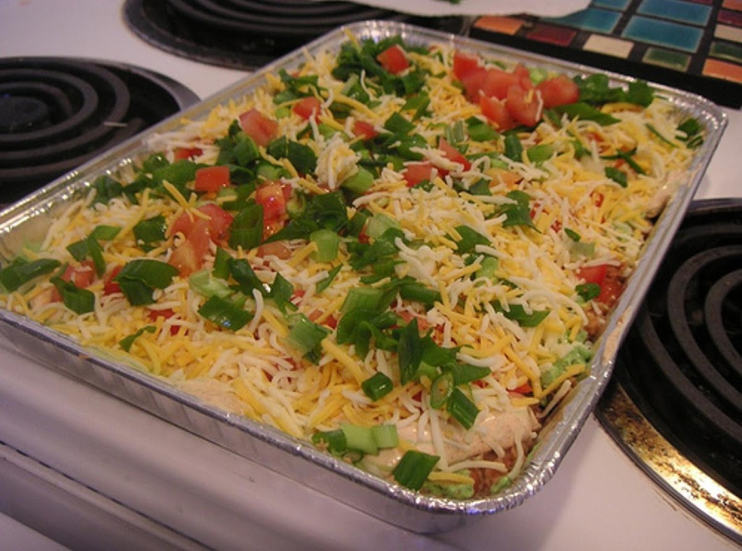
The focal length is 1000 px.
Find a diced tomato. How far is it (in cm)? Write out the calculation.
Pixel: (214, 221)
Edge pixels: (170, 226), (234, 216)
Span in pixels = sqrt((234 - 170)^2 + (226 - 216)^2) = 65 px
True span: about 2.9 cm
Depth = focal length * true span / span in pixels = 1000 * 2.9 / 65 = 44.6 cm
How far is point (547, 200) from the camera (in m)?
0.480
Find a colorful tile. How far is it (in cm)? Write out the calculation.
Pixel: (590, 20)
Edge pixels: (545, 19), (618, 20)
Span in pixels = sqrt((618 - 545)^2 + (20 - 19)^2) = 73 px
True span: about 4.9 cm
Depth = focal length * true span / span in pixels = 1000 * 4.9 / 73 = 67.1 cm
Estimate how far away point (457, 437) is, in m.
0.377
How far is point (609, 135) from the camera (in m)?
0.535
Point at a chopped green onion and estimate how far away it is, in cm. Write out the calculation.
Pixel: (144, 279)
Edge pixels: (121, 289), (177, 268)
Span in pixels = sqrt((177 - 121)^2 + (289 - 268)^2) = 60 px
True span: about 2.5 cm
Depth = focal length * true span / span in pixels = 1000 * 2.5 / 60 = 41.7 cm
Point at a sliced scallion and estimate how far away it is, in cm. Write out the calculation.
Pixel: (225, 313)
Edge pixels: (201, 306), (248, 321)
Span in pixels = sqrt((248 - 201)^2 + (321 - 306)^2) = 49 px
True span: about 2.0 cm
Depth = focal length * true span / span in pixels = 1000 * 2.0 / 49 = 40.8 cm
